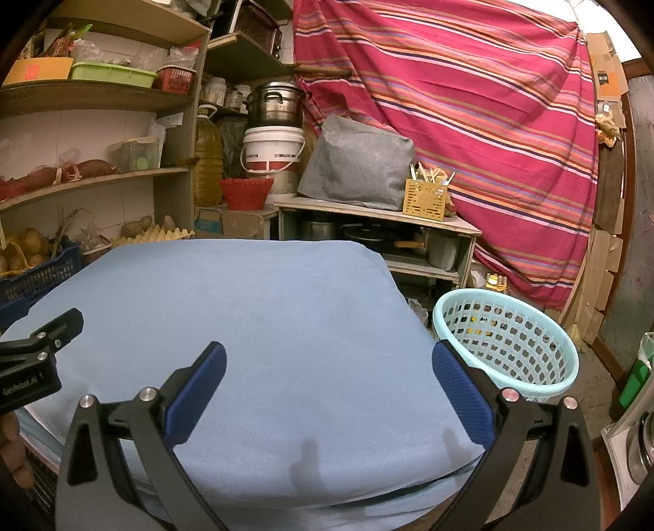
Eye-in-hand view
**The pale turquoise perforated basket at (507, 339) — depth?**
From where the picture was taken, the pale turquoise perforated basket at (507, 339) is about 374 mm away.

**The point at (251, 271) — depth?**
From where the picture was taken, the point at (251, 271) is about 460 mm away.

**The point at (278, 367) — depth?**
From where the picture was taken, the point at (278, 367) is about 240 mm away.

